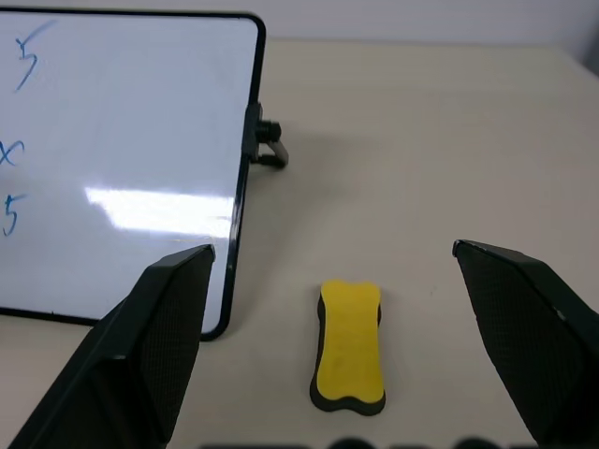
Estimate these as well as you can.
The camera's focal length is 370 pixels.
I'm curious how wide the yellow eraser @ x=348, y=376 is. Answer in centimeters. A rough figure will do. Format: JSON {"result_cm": 3}
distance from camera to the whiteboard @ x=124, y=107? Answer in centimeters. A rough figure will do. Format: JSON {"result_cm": 24}
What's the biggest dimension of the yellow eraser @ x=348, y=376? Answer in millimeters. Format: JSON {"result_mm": 71}
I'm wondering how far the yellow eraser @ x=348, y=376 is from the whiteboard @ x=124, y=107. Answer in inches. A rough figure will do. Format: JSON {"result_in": 8}
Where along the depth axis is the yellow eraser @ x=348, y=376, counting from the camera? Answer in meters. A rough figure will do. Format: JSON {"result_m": 0.19}
